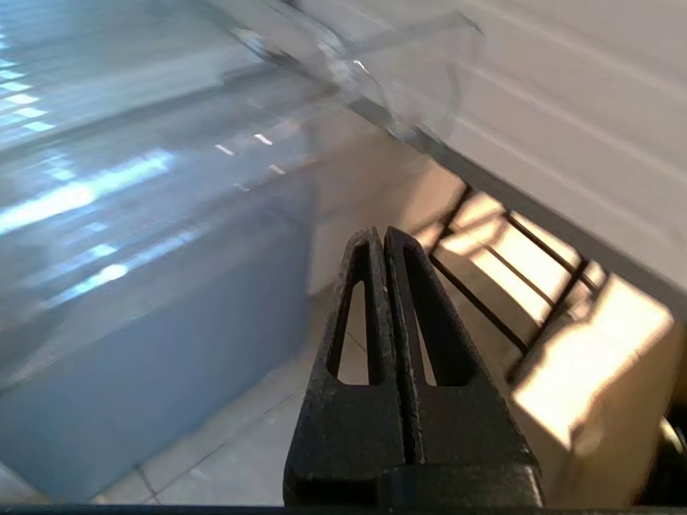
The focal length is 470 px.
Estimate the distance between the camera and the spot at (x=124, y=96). 517mm
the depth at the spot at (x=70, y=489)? 858mm
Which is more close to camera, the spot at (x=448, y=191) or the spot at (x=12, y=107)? the spot at (x=12, y=107)
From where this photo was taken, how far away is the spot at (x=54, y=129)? 473mm
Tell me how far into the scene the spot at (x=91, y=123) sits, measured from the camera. 488mm
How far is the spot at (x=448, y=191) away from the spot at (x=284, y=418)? 771mm
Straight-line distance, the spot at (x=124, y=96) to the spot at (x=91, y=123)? 52mm
